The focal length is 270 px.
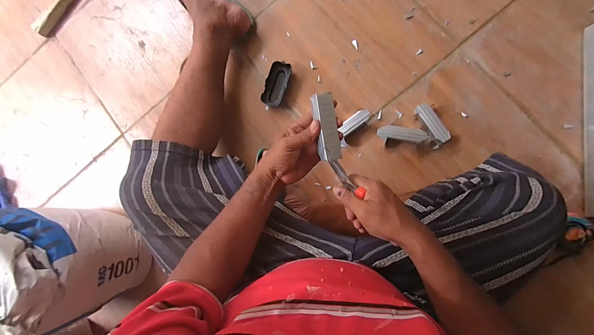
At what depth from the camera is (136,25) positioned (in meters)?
0.75

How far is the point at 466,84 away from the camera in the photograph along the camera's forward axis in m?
0.62

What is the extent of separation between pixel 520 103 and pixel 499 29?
0.589ft

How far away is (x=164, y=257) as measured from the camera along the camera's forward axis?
1.576 feet

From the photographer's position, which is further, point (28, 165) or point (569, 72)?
point (28, 165)

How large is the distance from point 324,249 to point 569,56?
689mm

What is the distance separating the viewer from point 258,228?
455 mm

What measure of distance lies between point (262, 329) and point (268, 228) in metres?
0.22

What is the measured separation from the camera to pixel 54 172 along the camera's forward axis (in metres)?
0.76

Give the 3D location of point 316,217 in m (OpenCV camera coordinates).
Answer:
(0.041, 0.106, 0.567)

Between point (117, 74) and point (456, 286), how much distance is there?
2.999 ft

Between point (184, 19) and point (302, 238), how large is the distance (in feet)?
2.19

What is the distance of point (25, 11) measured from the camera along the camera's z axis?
80.8 cm

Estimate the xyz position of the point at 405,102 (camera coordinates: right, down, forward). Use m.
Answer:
(0.257, -0.154, 0.631)

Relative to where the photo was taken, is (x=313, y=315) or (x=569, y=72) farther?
(x=569, y=72)

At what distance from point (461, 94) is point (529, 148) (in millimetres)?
185

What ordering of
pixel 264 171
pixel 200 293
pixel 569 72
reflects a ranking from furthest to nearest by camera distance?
pixel 569 72
pixel 264 171
pixel 200 293

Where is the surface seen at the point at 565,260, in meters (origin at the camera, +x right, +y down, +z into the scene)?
(0.559, 0.193, 0.556)

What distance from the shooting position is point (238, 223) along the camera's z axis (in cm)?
43.1

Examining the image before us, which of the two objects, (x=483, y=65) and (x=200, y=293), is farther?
(x=483, y=65)

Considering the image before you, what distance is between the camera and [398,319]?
0.31 metres

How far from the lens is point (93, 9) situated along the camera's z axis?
2.545 ft

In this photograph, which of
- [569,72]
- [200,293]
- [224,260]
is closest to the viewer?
[200,293]
